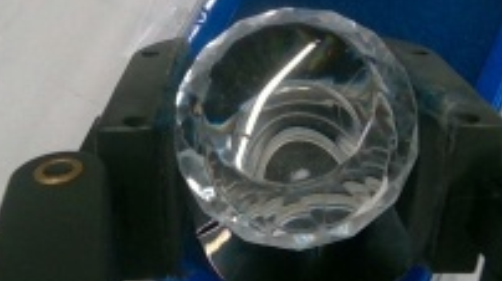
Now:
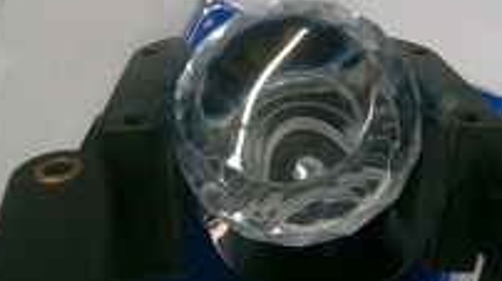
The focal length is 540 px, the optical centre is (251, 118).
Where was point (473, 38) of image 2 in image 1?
out of view
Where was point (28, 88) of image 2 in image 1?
out of view
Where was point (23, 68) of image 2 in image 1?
out of view
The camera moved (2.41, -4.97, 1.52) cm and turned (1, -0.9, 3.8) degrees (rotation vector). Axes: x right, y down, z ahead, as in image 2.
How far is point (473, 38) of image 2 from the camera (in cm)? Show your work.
Same point in image 1: out of view, so can't triangulate
Depth ≈ 15.2 cm
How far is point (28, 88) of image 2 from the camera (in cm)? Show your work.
Same point in image 1: out of view, so can't triangulate
Depth ≈ 16.5 cm
